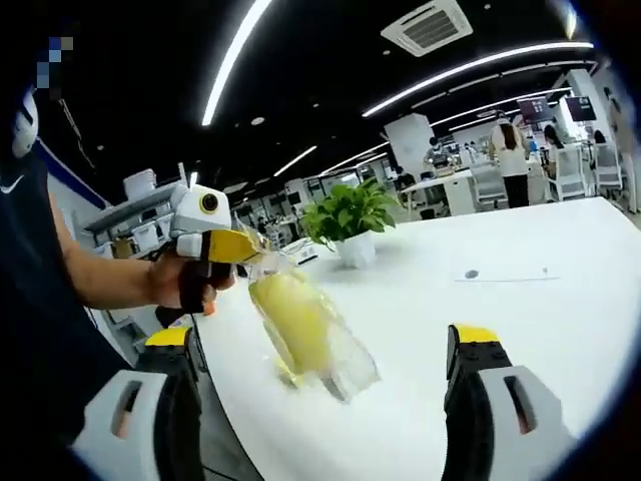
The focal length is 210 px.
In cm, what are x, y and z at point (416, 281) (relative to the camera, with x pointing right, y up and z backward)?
(26.0, -12.2, -53.6)

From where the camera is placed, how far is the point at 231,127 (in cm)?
296.5

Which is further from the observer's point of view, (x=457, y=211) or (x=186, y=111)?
(x=457, y=211)

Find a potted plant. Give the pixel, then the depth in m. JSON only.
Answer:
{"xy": [348, 222], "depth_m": 0.737}

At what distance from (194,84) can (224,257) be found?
2.69 m

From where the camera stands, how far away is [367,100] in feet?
11.48

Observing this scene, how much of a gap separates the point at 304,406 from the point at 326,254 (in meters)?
0.93

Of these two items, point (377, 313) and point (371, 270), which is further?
point (371, 270)

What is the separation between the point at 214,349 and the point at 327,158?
5.54 meters

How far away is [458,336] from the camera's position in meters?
0.08

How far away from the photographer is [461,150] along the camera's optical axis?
3833 mm

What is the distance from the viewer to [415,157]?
474.3 centimetres

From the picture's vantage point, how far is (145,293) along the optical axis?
221 millimetres

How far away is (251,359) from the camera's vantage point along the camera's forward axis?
43.7 cm

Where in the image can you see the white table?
(522,301)

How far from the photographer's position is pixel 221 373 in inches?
15.70

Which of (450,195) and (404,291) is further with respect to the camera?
(450,195)

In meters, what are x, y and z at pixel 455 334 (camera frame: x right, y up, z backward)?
(0.065, -0.047, -0.080)

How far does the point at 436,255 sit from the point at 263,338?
59.5 cm
